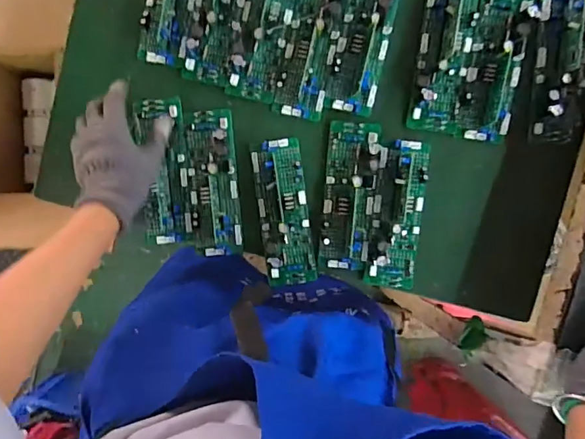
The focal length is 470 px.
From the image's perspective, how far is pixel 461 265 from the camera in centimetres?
61.3

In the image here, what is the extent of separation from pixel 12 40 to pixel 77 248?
0.80 m

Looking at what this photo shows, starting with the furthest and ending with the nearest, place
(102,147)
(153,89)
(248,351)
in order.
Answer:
(153,89), (102,147), (248,351)

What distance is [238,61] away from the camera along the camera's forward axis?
0.55 meters

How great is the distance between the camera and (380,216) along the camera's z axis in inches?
23.26

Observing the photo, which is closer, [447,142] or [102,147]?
[102,147]

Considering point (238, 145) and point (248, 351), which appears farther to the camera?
point (238, 145)

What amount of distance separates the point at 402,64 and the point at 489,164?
6.39 inches

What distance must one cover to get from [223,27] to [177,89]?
0.09 m

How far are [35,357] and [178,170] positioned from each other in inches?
11.20

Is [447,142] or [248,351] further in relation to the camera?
[447,142]

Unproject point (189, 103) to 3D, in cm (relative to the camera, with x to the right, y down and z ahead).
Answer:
(-13.0, -14.5, 57.5)

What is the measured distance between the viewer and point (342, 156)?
0.58 metres

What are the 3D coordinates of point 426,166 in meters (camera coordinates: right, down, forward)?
(0.159, -0.064, 0.586)

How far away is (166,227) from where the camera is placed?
1.863ft

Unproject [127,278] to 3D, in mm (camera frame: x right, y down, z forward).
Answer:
(-457, 162, 1249)

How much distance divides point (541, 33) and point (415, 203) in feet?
0.82

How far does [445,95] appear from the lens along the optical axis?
1.921 feet

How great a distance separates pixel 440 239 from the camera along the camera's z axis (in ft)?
1.98

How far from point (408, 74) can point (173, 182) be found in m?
0.32

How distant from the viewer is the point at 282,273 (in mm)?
587

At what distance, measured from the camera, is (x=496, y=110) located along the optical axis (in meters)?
0.58

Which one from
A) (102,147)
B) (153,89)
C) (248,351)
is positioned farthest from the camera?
(153,89)
